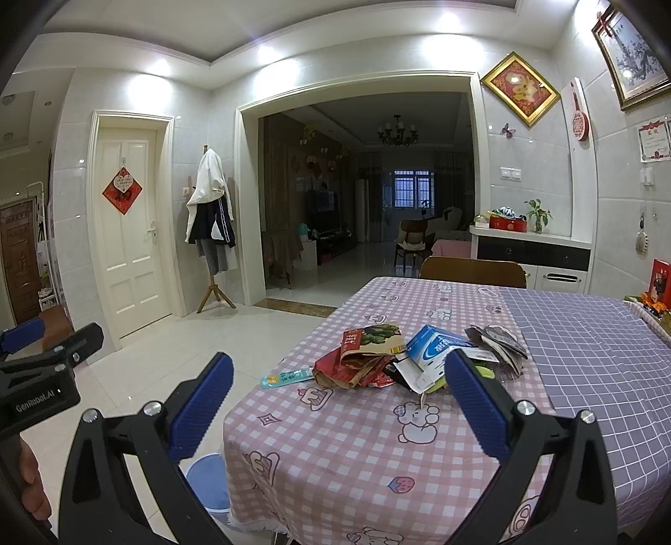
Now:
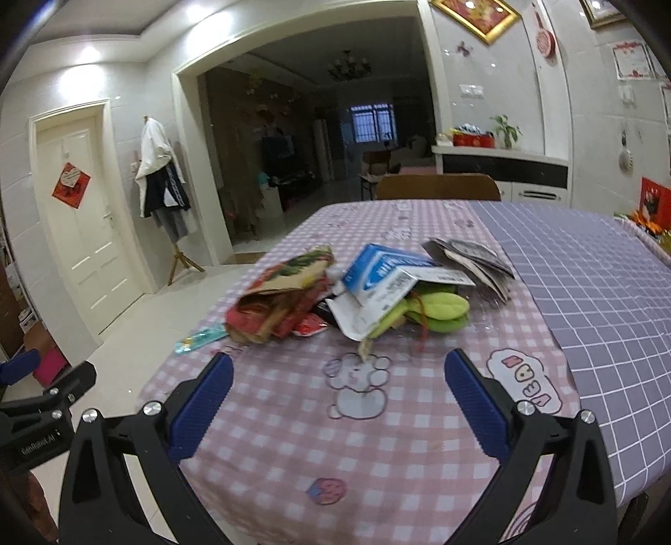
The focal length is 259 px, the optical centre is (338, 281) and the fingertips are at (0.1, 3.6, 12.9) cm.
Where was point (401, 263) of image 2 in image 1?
[452, 343]
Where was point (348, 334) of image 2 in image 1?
[413, 389]
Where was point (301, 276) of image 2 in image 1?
[388, 345]
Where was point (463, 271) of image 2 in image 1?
[491, 351]
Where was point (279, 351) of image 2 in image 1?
[358, 396]
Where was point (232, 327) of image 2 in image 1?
[321, 374]
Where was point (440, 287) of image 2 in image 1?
[476, 362]
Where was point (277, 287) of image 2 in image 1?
[374, 351]
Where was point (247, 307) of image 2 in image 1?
[347, 362]
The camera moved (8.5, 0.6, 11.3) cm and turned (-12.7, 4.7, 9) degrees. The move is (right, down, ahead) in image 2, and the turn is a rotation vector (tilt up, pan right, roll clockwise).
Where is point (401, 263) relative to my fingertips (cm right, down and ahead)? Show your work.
Match in image 1: (452, 343)
Lens distortion: too large to triangulate
Depth ≈ 28.4 cm
Right of the camera ≈ 7.1 cm
Down from the camera ≈ -2.0 cm
From the fingertips = (right, down, depth) − fingertips = (7.1, -2.0, 28.4) − (0.1, 3.6, 12.9) = (7.0, -5.6, 15.5) cm
Would the fingertips close on that exact spot? no
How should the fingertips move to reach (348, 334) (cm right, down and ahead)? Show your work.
Match in image 1: (413, 389)
Lens distortion: too large to triangulate
Depth ≈ 25.4 cm
Right of the camera ≈ 1.0 cm
Down from the camera ≈ 5.4 cm
From the fingertips = (right, down, depth) − fingertips = (1.0, 5.4, 25.4) − (0.1, 3.6, 12.9) = (0.9, 1.8, 12.5) cm
Would the fingertips close on that exact spot? no
